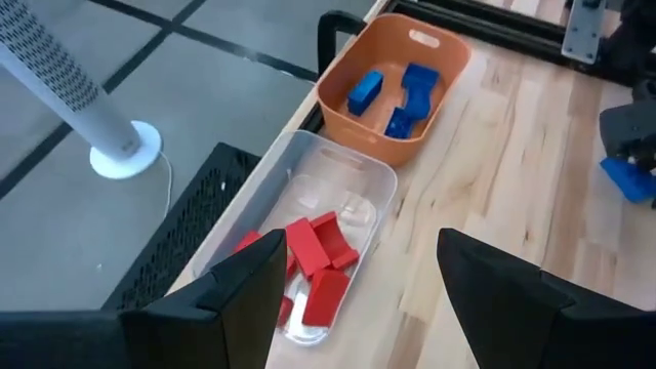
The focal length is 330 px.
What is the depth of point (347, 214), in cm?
41.2
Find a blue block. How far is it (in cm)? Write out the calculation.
Pixel: (365, 91)
Opposite edges: (349, 110), (380, 73)
Apparent size = sqrt((380 - 349)^2 + (110 - 73)^2) = 48 px
Physical size: about 7.0 cm
Depth = focal length * physical size / apparent size = 330 * 7.0 / 48 = 48.1 cm
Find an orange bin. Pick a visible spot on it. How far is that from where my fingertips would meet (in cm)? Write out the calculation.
Where the fingertips would meet: at (361, 246), depth: about 11.0 cm
Orange bin: at (400, 41), depth: about 50.0 cm
Forward = object depth - fingertip depth = 50.0 - 11.0 = 39.0 cm
Right of the fingertips: about 9.4 cm
Down from the fingertips: about -24.1 cm
Total distance = sqrt(forward^2 + right^2 + down^2) = sqrt(39.0^2 + 9.4^2 + (-24.1)^2) = 46.8 cm
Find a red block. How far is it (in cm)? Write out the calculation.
Pixel: (329, 286)
Opposite edges: (319, 325), (333, 270)
Apparent size = sqrt((333 - 319)^2 + (325 - 270)^2) = 57 px
Physical size: about 6.0 cm
Depth = focal length * physical size / apparent size = 330 * 6.0 / 57 = 34.7 cm
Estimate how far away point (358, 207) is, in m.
0.417
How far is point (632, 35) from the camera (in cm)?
48.4
